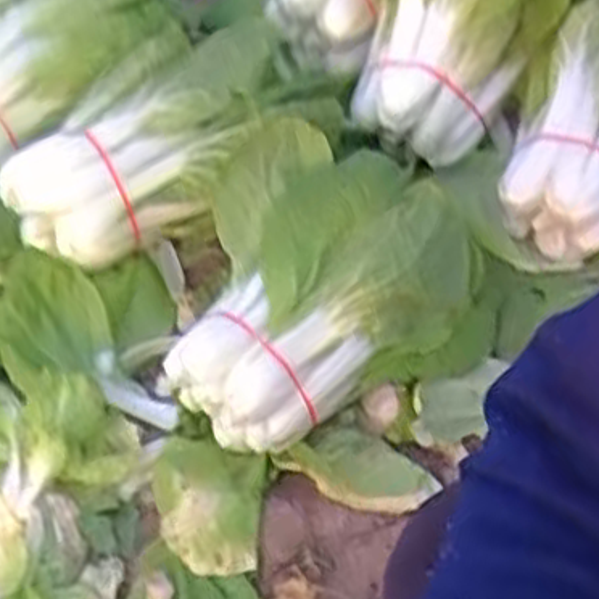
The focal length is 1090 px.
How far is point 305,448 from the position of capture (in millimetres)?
821

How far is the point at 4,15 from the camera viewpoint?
1026 millimetres

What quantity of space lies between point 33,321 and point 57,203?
0.099 meters

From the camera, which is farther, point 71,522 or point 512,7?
point 512,7

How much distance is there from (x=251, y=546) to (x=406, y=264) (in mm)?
235

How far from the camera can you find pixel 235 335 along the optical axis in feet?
2.623

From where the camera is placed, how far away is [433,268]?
2.727 feet

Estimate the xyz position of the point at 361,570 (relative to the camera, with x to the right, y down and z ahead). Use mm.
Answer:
(45, 198, 791)

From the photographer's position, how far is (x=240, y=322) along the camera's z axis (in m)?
0.801

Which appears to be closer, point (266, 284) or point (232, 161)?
point (266, 284)

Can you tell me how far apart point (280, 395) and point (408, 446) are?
4.42 inches

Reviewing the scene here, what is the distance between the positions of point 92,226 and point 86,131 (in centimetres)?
8.2

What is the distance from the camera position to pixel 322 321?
2.634 feet

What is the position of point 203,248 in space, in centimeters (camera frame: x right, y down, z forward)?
(-8.5, -4.5, 98.2)

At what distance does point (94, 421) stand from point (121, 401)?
3.2cm

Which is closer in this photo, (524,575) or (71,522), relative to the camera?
(524,575)

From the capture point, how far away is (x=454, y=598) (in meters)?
0.344

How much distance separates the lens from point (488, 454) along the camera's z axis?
0.373 m

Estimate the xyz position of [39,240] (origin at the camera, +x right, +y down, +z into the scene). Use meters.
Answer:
(-0.213, -0.048, 0.911)

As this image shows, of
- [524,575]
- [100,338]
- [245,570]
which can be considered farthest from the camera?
[100,338]

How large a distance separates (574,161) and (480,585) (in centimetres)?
60.5

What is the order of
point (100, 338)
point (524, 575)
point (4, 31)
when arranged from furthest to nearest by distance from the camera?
point (4, 31), point (100, 338), point (524, 575)

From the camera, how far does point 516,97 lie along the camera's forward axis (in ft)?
3.371
